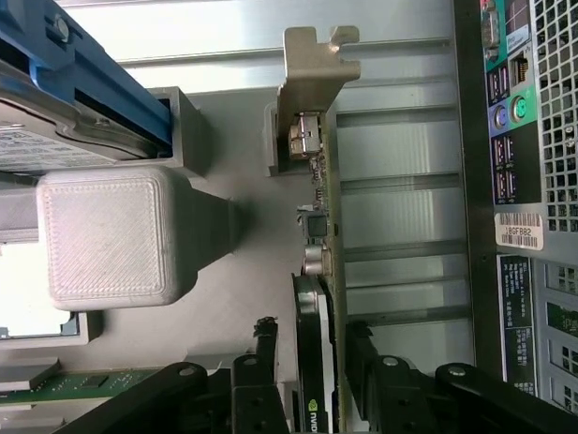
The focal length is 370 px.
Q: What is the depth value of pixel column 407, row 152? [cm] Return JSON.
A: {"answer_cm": 21.7}
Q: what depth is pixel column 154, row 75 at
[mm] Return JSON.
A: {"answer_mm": 219}
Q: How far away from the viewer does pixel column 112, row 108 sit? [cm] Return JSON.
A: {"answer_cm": 12.0}
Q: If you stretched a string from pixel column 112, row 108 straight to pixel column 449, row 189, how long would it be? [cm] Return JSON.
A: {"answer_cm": 18.0}
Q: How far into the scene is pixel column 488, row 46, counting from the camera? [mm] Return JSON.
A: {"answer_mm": 191}
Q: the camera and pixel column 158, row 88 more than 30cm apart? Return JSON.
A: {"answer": false}
